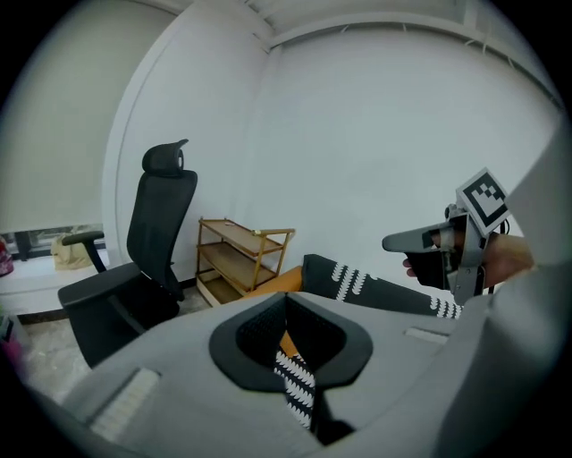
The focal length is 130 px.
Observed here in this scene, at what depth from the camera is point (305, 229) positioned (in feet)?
2.74

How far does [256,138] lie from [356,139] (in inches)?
30.41

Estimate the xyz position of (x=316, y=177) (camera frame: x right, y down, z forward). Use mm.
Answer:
(190, -306, 777)

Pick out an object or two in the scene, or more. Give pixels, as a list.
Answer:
- striped pillow [295,387]

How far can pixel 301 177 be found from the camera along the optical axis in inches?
32.45

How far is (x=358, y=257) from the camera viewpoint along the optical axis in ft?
2.24

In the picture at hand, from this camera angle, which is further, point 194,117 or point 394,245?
point 194,117

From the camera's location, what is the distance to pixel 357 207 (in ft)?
2.23

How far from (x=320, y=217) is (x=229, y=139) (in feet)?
3.01

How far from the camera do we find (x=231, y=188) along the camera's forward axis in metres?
1.06

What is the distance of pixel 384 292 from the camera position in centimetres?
55.9

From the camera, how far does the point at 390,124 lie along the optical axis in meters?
0.53

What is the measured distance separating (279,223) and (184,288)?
1002 mm

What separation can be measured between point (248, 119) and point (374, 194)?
1.13 metres

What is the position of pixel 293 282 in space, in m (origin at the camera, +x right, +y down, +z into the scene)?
(0.043, 0.287, 0.683)

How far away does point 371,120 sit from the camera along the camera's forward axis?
580 mm

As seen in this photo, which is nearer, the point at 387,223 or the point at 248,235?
the point at 387,223

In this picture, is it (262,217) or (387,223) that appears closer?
(387,223)
